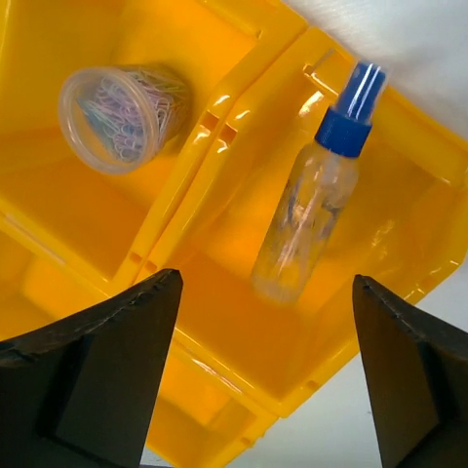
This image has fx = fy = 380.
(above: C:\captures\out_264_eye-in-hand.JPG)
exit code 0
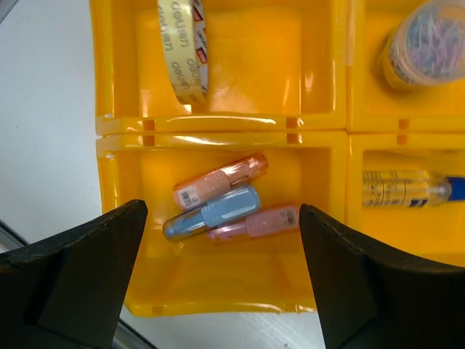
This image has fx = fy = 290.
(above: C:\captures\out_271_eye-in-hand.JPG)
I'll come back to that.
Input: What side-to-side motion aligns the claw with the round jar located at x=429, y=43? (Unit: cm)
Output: 14.7 right
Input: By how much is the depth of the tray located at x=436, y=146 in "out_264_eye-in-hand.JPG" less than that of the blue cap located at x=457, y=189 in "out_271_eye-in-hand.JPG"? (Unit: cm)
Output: 4.5
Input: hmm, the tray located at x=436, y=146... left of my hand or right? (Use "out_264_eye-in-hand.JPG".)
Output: right
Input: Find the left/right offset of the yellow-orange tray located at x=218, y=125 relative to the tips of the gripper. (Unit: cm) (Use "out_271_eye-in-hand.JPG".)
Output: 0.3 left
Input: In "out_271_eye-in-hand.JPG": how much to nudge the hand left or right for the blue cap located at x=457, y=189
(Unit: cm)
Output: 19.0 right
